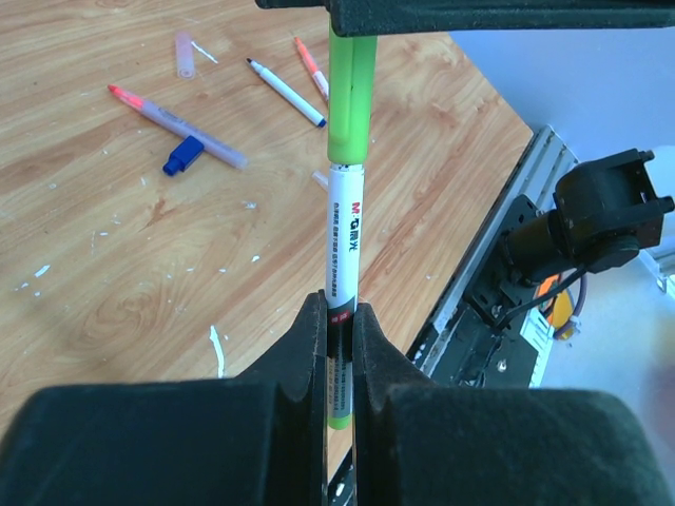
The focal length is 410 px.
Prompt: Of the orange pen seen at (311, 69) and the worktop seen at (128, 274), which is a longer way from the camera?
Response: I think the orange pen.

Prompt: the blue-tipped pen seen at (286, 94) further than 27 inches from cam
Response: no

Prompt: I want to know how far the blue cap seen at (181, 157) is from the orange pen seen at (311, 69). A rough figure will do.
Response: 7 inches

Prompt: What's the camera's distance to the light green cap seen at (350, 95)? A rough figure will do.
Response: It's roughly 4 inches from the lens.

